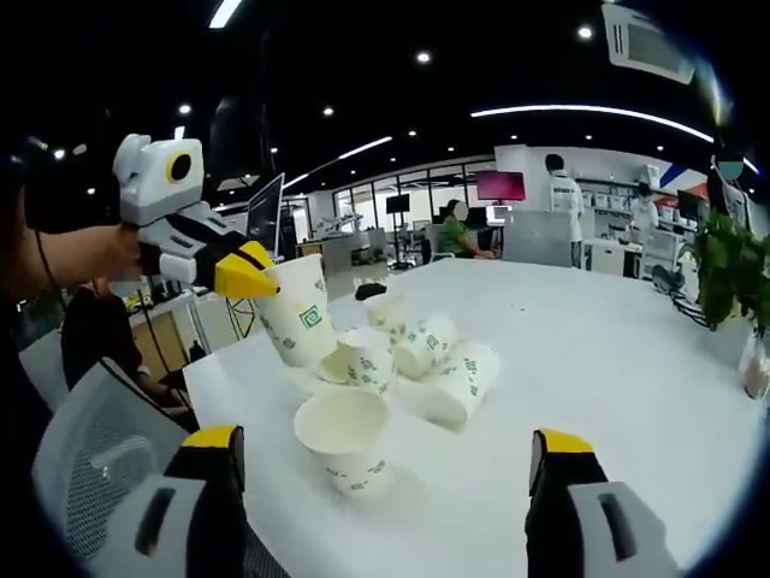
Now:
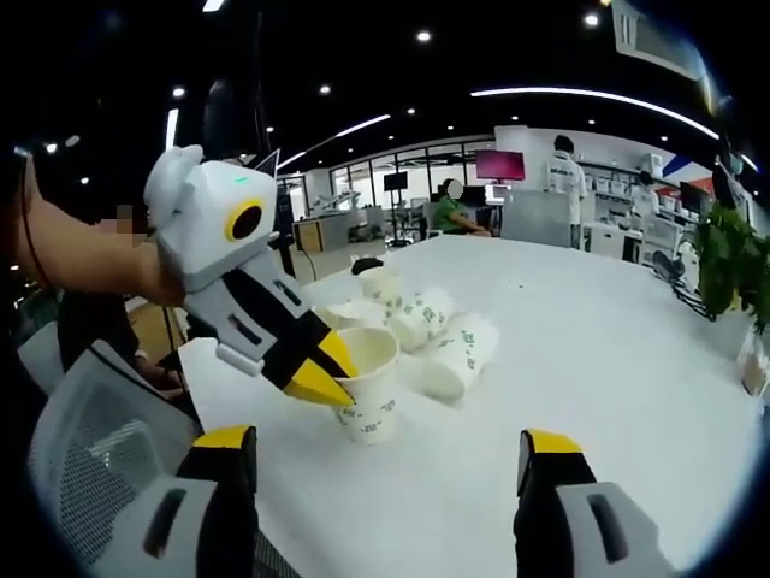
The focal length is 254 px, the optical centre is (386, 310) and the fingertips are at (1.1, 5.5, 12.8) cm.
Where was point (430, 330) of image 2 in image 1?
[433, 357]
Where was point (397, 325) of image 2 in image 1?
[401, 353]
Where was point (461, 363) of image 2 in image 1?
[464, 390]
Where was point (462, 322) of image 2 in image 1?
[465, 349]
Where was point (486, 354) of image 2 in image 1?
[489, 380]
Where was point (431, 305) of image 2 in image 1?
[434, 332]
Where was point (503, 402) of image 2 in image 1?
[505, 426]
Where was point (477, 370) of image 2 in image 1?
[479, 396]
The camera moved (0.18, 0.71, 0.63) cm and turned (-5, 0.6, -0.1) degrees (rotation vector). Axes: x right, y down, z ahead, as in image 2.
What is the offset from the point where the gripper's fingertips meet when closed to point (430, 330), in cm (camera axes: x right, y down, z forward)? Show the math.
Match in image 1: (433, 357)
Lens distortion: small
With the camera's turn undone = (433, 357) rotated by (5, -0.6, 0.1) degrees = (430, 334)
Disparity in y = 334 - 330 = 4 px, too small to triangulate
Depth ≈ 33.6 cm
Right of the camera = (x - centre x) · depth / focal length = (430 - 386) · 33.6 / 254 = 5.8 cm
Down from the camera = (y - centre y) · depth / focal length = (330 - 310) · 33.6 / 254 = 2.6 cm
Offset = (right, down, depth) - fingertips = (5.8, 2.6, 33.6) - (1.1, 5.5, 12.8) = (4.7, -2.9, 20.8) cm
Between the fingers? no
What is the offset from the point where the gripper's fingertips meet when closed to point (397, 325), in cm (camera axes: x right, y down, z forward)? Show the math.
Match in image 1: (401, 353)
Lens distortion: small
With the camera's turn undone = (401, 353) rotated by (5, -0.6, 0.1) degrees = (398, 330)
Disparity in y = 330 - 325 = 5 px, too small to triangulate
Depth ≈ 33.3 cm
Right of the camera = (x - centre x) · depth / focal length = (397 - 386) · 33.3 / 254 = 1.4 cm
Down from the camera = (y - centre y) · depth / focal length = (325 - 310) · 33.3 / 254 = 2.0 cm
Offset = (right, down, depth) - fingertips = (1.4, 2.0, 33.3) - (1.1, 5.5, 12.8) = (0.3, -3.5, 20.5) cm
Between the fingers? no
